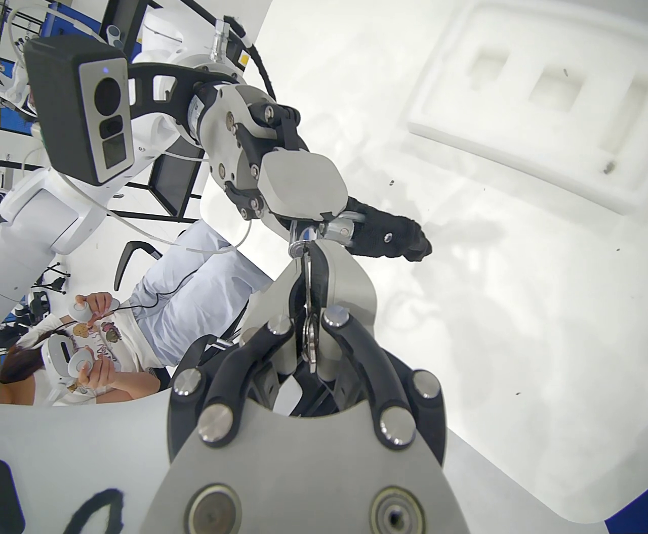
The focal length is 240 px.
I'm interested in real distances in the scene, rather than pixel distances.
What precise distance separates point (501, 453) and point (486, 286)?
259 mm

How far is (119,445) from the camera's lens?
26.2 cm

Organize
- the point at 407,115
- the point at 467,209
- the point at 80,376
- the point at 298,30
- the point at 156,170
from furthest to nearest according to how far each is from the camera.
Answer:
the point at 156,170, the point at 80,376, the point at 298,30, the point at 407,115, the point at 467,209

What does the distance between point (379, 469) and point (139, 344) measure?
3.224 ft

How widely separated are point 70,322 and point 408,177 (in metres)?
1.004

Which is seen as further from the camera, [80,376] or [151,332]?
[151,332]

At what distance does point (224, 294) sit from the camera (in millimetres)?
765

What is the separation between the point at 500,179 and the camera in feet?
1.096

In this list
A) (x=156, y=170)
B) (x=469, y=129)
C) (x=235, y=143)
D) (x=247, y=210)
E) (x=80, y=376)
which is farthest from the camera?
(x=156, y=170)

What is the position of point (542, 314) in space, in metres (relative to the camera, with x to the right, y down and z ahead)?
(0.314, 0.085, 0.310)

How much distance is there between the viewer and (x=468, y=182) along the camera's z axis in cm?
35.6

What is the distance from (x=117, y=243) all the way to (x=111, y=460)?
2954 mm

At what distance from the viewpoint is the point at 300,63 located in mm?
495

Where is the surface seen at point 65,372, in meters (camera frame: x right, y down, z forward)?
(-0.666, 0.317, 0.579)

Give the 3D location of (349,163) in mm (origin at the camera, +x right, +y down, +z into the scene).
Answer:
(61, -171, 453)

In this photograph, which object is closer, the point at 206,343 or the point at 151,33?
the point at 151,33

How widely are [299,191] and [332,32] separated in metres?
0.520

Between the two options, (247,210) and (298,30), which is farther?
(298,30)

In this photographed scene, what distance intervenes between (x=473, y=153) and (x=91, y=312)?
1110 millimetres

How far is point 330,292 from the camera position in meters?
0.087

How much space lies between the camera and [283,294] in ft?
0.336

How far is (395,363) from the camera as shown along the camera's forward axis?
0.075 metres

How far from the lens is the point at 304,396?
83.7cm
